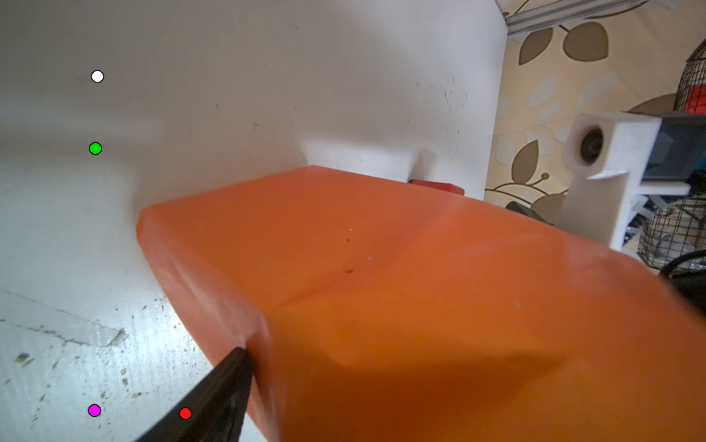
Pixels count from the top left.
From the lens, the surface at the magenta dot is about 15.0 cm away.
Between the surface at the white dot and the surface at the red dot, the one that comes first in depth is the surface at the red dot.
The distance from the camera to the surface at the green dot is 13.3 cm.
